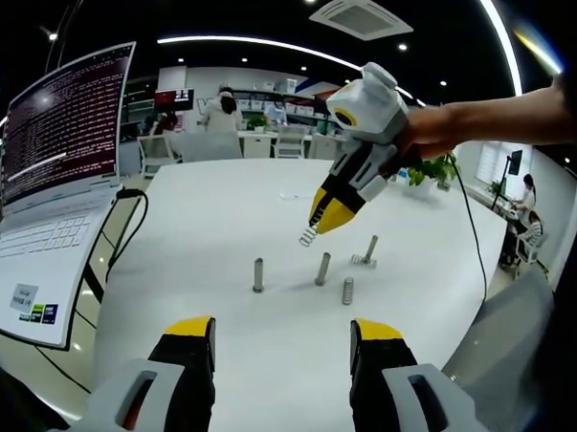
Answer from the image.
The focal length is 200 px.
Based on this photo, what's the distance between the point at [277, 385] and the point at [418, 162]? I need it in centimeters. A rough figure will do. Tell me briefly.
Answer: 31 cm or so.
Let me know whether the point at [407, 337] is farther from the camera than 50 cm. Reply YES or NO.
Answer: NO
For my depth test, please say which of the point at [265, 84] and the point at [277, 385] is the farther object. Tell me briefly.
Answer: My answer is the point at [265, 84].
Please compare the point at [314, 280] and the point at [306, 364] and say which is nearer to the camera. Tell me briefly.
Answer: That would be the point at [306, 364].
Who's farther from the camera here, the point at [418, 162] or the point at [306, 177]? Tell me briefly.
Answer: The point at [306, 177] sits farther back.
what is distance between the point at [265, 84] and the point at [407, 337]
I need it in centimeters. A rough figure will do. Tell me briefly.
Answer: roughly 619 cm
